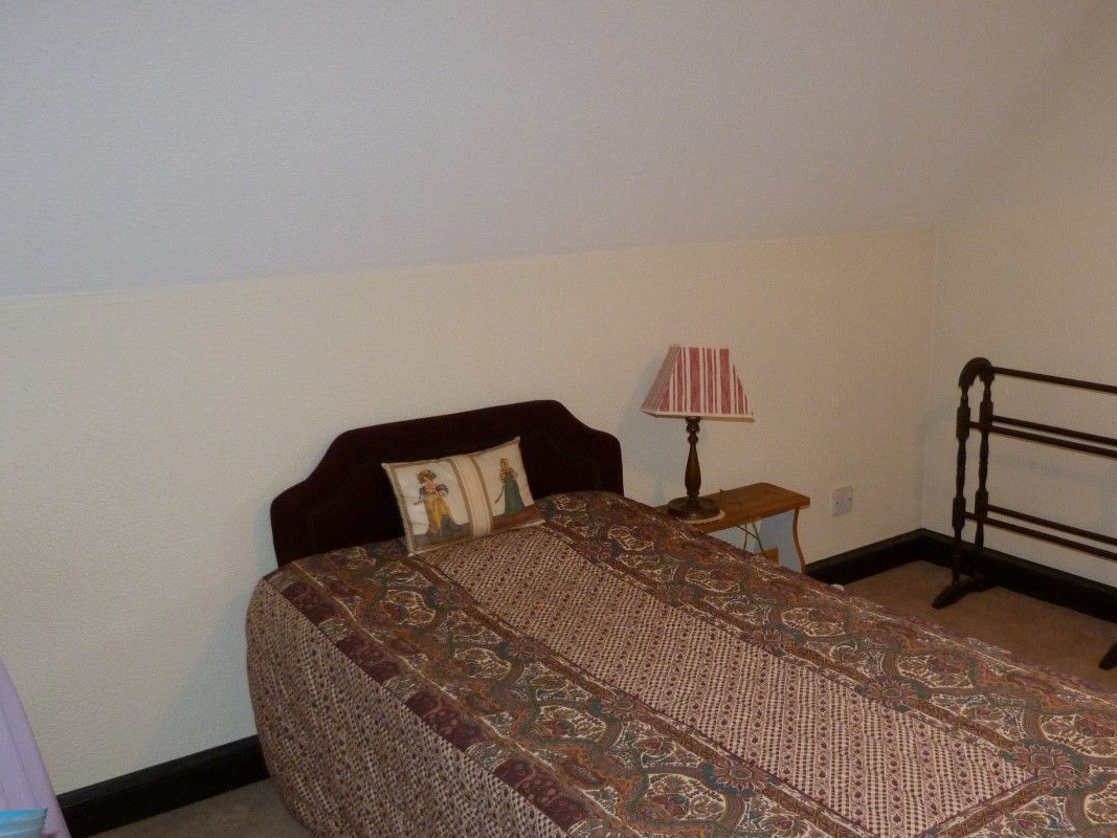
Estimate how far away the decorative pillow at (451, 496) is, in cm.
253.8
